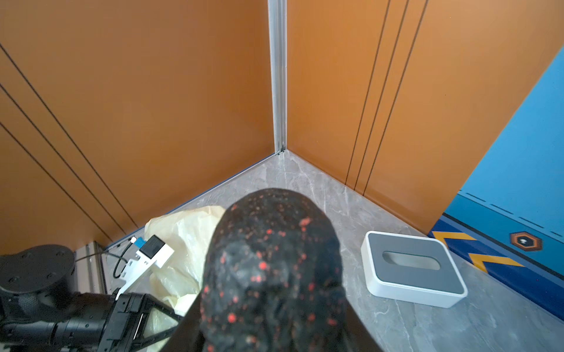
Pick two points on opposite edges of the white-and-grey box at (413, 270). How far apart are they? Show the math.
Real size ≈ 14.1 cm
Opposite edges: (409, 301), (419, 237)
Apparent size = sqrt((419 - 409)^2 + (301 - 237)^2) = 65 px
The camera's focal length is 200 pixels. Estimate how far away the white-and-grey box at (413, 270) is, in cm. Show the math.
Distance from the camera = focal length * real size / apparent size = 200 * 14.1 / 65 = 43.4 cm
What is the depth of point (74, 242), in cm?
55.1
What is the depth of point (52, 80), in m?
0.398
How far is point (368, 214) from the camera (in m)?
0.615
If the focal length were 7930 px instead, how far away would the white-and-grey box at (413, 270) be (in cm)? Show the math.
Distance from the camera = focal length * real size / apparent size = 7930 * 14.1 / 65 = 1720.2 cm
